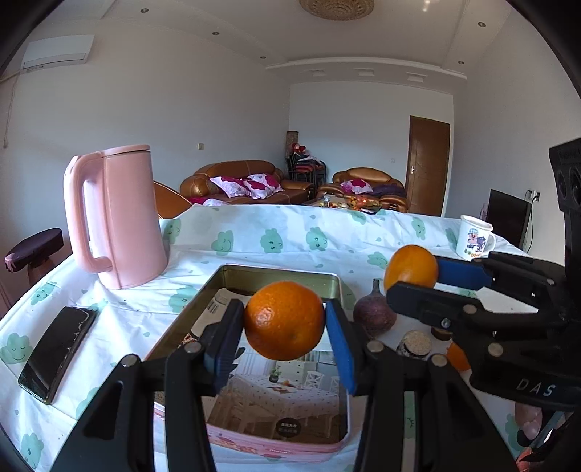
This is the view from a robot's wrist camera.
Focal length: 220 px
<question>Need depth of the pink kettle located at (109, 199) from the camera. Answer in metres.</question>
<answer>It's roughly 0.234 m from the lens.</answer>
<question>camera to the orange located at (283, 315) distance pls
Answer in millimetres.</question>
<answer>The depth is 105 mm.</answer>
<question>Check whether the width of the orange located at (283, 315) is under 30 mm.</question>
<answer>Nope.</answer>
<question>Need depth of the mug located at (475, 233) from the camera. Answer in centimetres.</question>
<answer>Somewhere near 38.0 cm.</answer>
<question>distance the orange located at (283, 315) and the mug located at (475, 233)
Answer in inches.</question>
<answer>About 21.0 in.</answer>
